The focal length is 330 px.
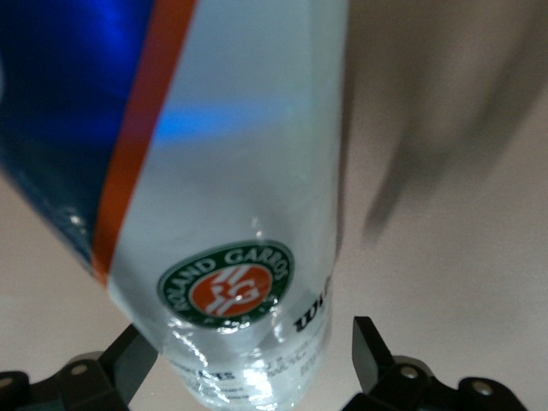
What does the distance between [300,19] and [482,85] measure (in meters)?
0.092

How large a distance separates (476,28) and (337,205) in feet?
0.260

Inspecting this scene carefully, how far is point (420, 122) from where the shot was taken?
0.116 metres

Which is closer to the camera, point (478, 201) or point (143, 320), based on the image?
point (143, 320)

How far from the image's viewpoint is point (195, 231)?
5.3 centimetres

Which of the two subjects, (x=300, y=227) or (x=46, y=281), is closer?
(x=300, y=227)

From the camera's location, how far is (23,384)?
9.8cm

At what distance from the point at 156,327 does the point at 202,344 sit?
0.012m

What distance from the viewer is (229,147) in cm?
4.5

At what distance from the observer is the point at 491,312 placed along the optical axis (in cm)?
20.8

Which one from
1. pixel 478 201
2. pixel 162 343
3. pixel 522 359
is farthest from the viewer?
pixel 522 359

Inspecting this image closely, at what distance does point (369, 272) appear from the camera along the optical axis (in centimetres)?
18.4

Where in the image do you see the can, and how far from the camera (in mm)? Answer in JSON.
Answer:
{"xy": [240, 171], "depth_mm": 48}

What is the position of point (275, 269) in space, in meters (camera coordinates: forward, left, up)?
(0.069, 0.000, -0.012)

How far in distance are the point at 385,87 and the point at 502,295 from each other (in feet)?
0.517

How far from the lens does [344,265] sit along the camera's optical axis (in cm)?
18.1

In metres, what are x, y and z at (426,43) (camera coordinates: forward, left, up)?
(0.097, -0.044, 0.049)

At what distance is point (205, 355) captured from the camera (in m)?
0.089
